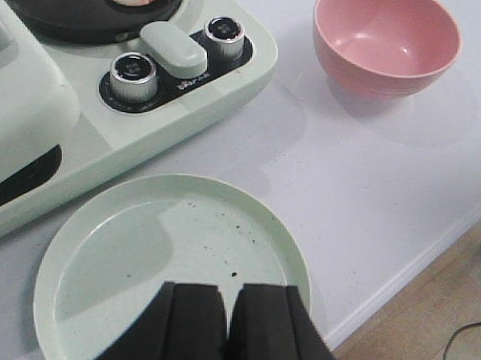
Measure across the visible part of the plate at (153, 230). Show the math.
Physical size ≈ 18.1 cm
Edge pixels: (33, 299), (282, 225)
Size in the image = √((282 − 33)² + (299 − 225)²) = 260 px
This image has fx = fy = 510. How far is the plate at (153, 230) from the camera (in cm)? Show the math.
Distance = focal length × physical size ÷ size in the image = 510 × 18.1 ÷ 260 = 35.5 cm
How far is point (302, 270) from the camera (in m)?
0.373
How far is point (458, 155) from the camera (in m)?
0.471
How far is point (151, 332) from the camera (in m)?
0.092
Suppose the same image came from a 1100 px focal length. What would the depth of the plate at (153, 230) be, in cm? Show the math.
Distance = focal length × physical size ÷ size in the image = 1100 × 18.1 ÷ 260 = 76.6 cm
